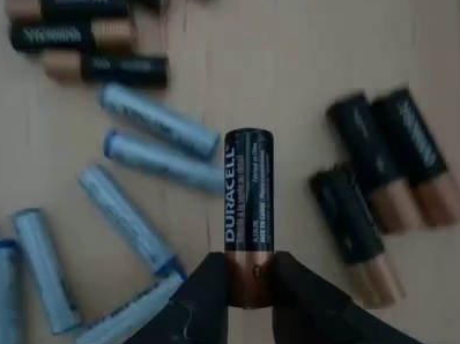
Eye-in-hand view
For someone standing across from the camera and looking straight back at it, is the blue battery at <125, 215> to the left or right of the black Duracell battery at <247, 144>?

Right

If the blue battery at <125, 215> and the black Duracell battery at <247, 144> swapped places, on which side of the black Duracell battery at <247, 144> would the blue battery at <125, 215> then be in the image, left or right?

Right

